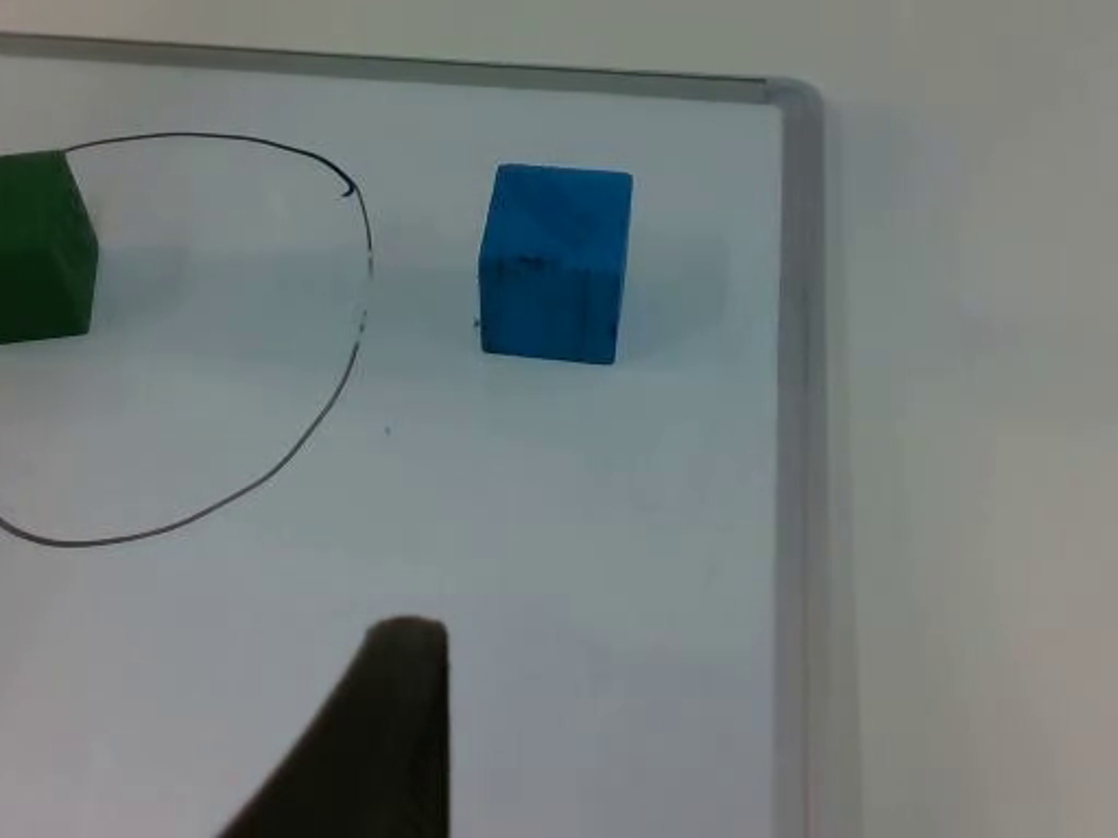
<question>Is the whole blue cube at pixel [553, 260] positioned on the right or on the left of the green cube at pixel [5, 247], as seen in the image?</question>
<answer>right</answer>
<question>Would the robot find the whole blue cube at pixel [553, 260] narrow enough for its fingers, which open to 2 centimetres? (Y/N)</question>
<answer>N</answer>
